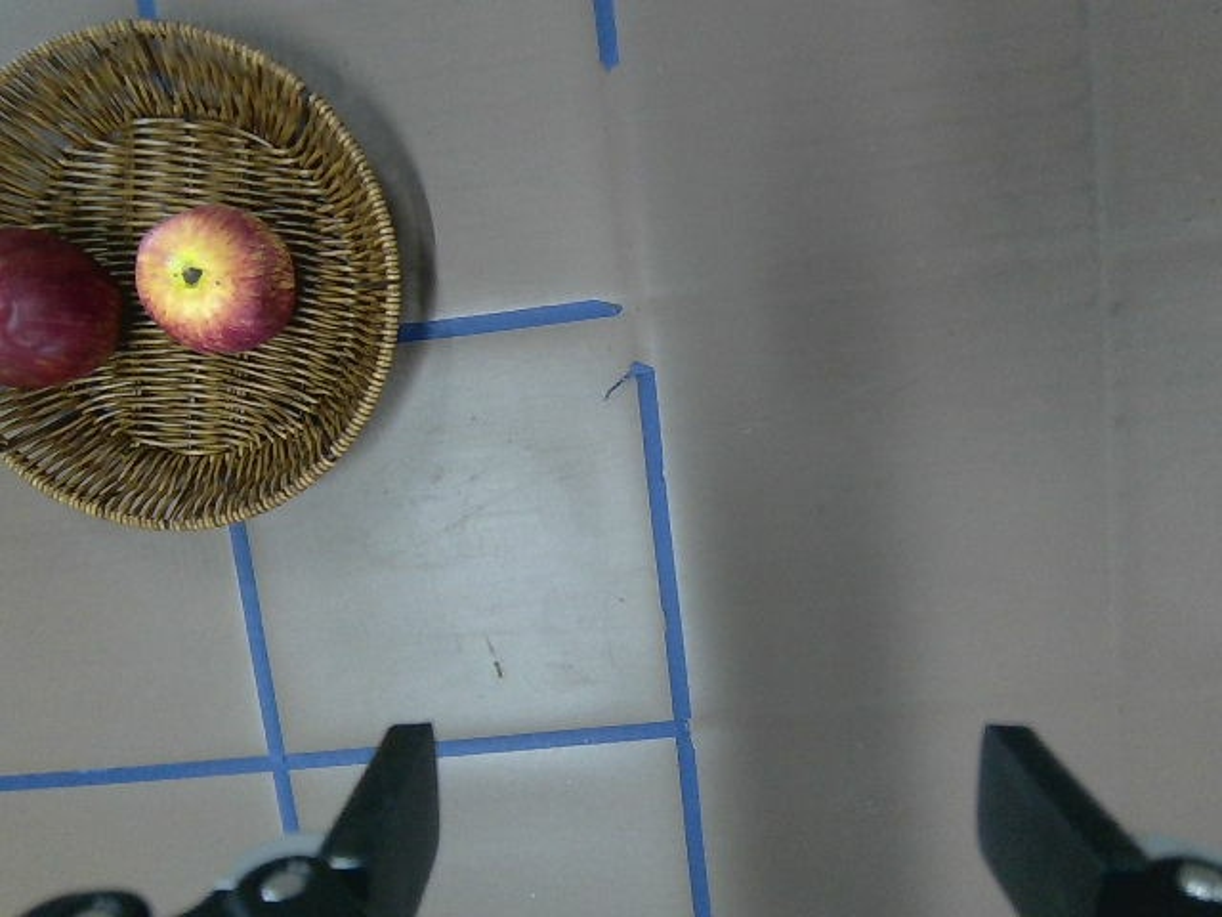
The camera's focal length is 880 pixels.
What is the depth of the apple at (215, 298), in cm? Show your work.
Physical size ≈ 7.0 cm
Opposite edges: (215, 205), (215, 352)
Size in pixels = 352 − 205 = 147 px
Depth = focal length × physical size / size in pixels = 880 × 7.0 / 147 = 41.9 cm
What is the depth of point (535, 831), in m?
0.506
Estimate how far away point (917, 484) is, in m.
0.469
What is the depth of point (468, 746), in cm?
50.1
